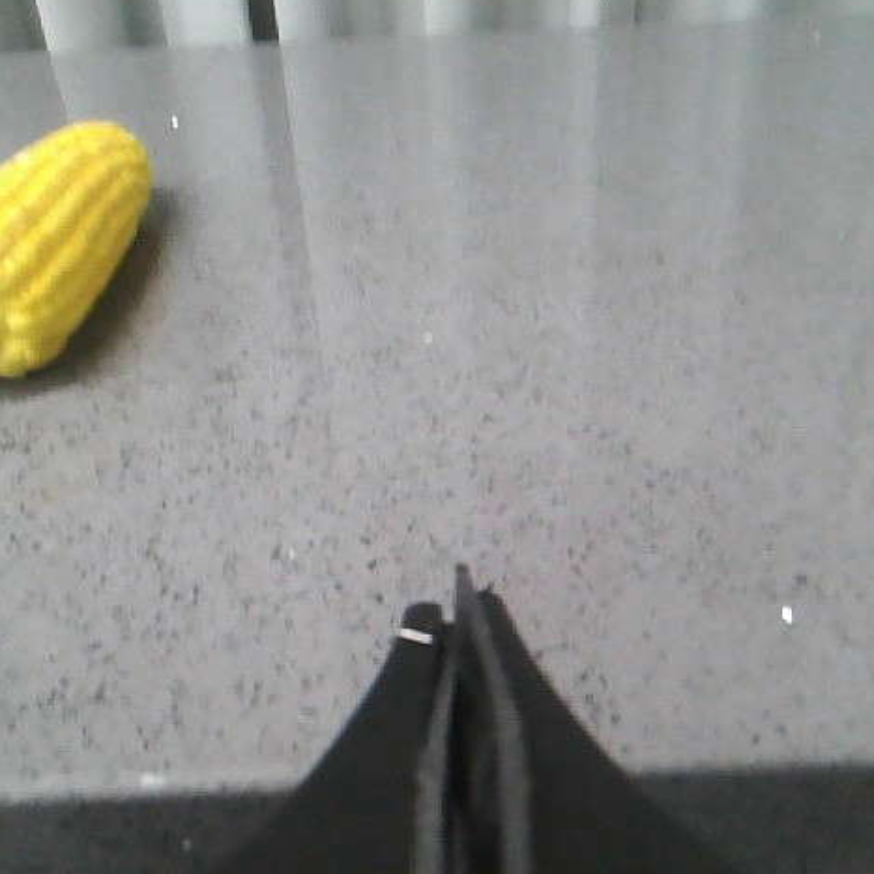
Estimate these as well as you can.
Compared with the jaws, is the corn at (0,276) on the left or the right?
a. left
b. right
a.
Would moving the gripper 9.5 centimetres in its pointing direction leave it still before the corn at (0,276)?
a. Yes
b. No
a.
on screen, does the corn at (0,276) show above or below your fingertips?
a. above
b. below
a.
